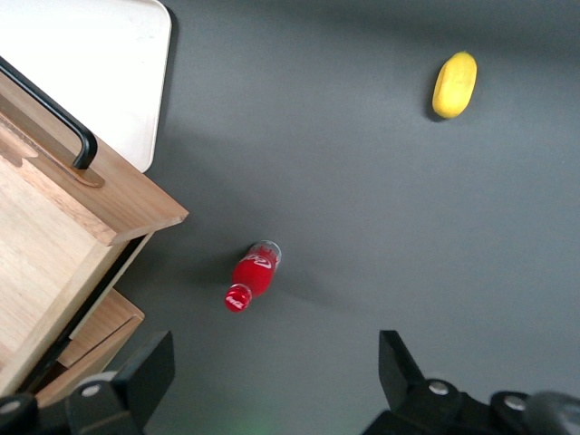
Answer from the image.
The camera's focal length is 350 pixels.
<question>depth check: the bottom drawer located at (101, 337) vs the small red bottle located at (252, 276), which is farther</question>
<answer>bottom drawer</answer>
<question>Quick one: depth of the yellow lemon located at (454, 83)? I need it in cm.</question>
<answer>47.4</answer>
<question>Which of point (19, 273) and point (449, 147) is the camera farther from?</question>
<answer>point (449, 147)</answer>
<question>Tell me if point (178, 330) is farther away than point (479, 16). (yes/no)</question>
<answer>yes</answer>
